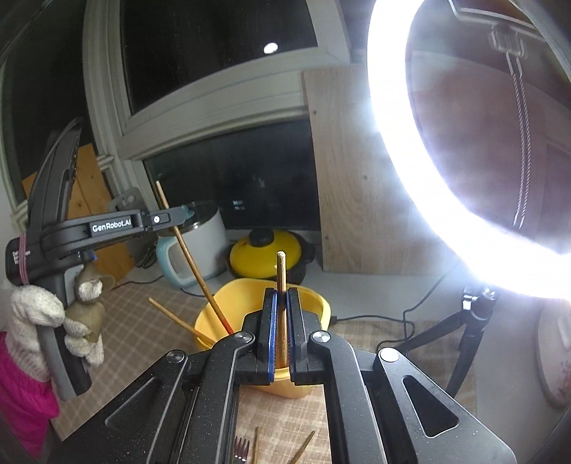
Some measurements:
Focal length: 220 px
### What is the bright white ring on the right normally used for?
Lighting a scene for filming or photos.

### From the camera, how far is the point at column 232, row 296? No need to be exact. Tell me briefly.
28 cm, roughly.

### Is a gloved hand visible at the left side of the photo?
Yes, it is.

### How much is the distance from the point at column 232, row 296 to the spot at pixel column 278, row 294? No need to be exact. Tell me briefly.
About 18 cm.

### Please verify whether the lens is less than 70 cm from the spot at pixel column 252, row 137.
yes

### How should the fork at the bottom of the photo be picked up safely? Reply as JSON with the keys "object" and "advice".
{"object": "fork", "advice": "Grip it by the handle and keep the tines pointed away from people."}

### Of the spot at pixel column 362, row 61 and the spot at pixel column 126, row 265, which lies nearer to the camera? Answer in a sentence.
The spot at pixel column 362, row 61 is nearer the lens.

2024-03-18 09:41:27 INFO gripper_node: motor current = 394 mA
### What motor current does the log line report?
The log line reports a motor current of 394 mA.

